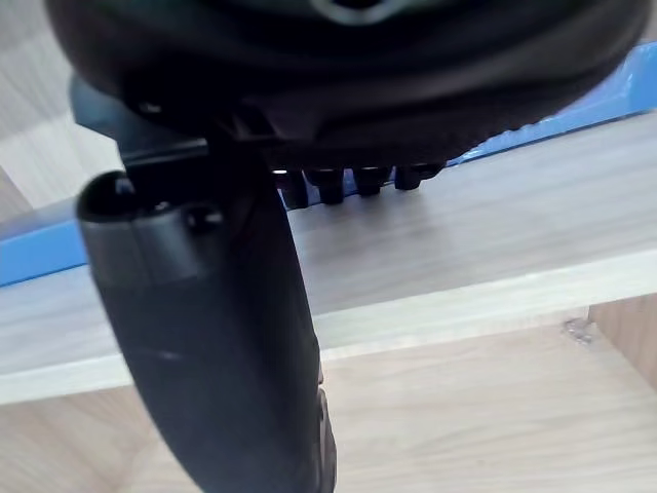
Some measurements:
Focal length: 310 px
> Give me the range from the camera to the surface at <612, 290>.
7.6 cm
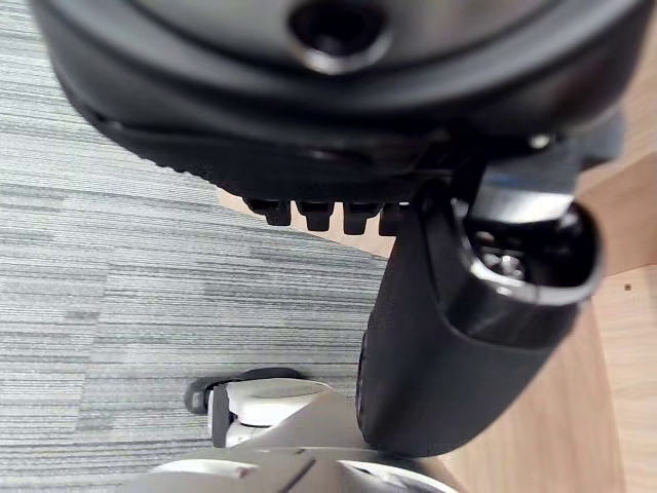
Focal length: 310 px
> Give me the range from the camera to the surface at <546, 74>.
3.8 cm
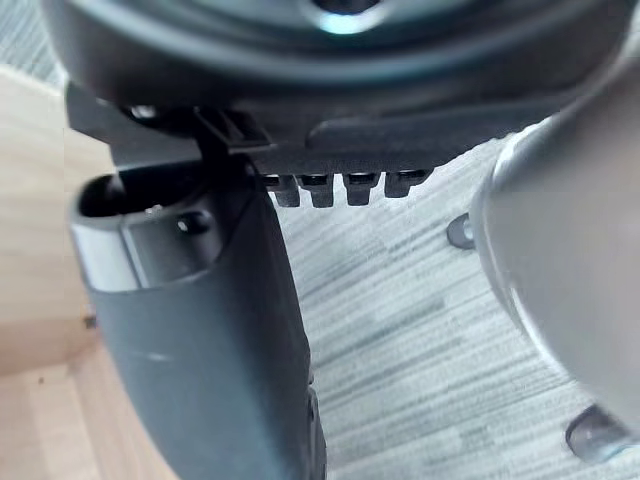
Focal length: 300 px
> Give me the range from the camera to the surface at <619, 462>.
45.2 cm
